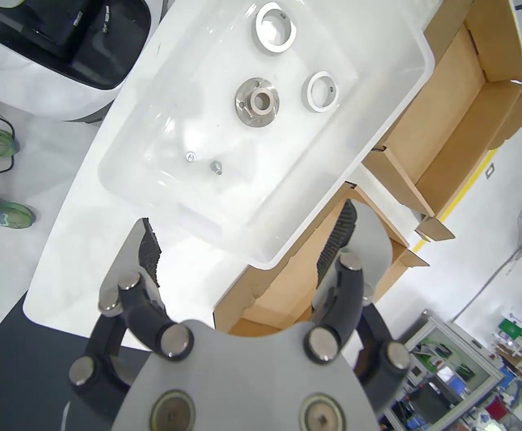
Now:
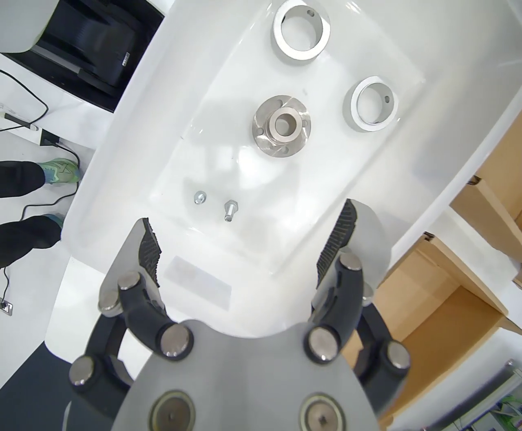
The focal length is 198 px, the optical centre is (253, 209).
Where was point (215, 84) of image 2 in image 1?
[205, 62]
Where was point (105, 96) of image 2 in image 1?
[53, 57]
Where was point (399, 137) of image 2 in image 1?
[338, 118]
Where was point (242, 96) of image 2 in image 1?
[227, 75]
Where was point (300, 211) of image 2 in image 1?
[269, 171]
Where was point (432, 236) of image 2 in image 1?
[355, 185]
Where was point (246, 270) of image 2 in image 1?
[226, 220]
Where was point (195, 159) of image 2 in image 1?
[186, 124]
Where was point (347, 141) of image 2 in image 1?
[303, 118]
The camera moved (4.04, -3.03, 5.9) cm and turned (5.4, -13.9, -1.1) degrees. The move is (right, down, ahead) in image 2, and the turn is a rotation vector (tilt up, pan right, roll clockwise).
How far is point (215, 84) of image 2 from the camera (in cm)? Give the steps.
Same point in image 1: (205, 62)
Lens distortion: small
Corrected for the turn = (205, 62) rotated by (-5.4, 13.9, 1.1) degrees = (258, 92)
Disparity in x = 258 − 215 = 43 px
Pixels from centre = 258 − 253 = 5 px
Depth = (focal length × move right − pixels from centre × move ahead) / disparity = (198 × 4.04 − 5 × 5.9) / 43 = (799.92 − 29.5) / 43 = 770.42 / 43 = 17.9 cm
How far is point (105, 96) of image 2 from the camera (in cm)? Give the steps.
Same point in image 1: (53, 57)
Lens distortion: too large to triangulate
Depth by eye ≈ 52.6 cm
